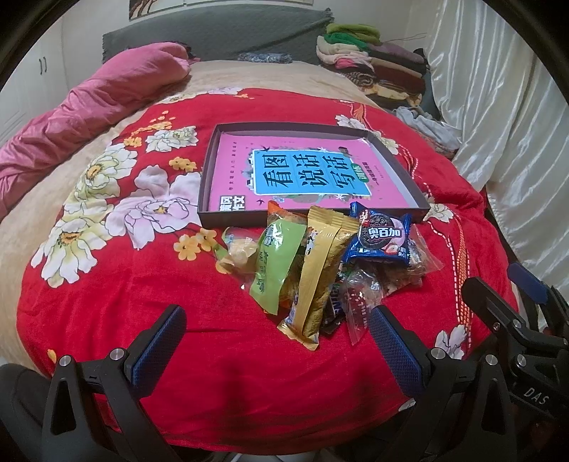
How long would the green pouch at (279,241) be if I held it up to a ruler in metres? 0.076
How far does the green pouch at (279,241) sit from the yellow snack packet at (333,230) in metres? 0.051
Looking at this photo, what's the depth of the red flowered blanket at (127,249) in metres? 0.208
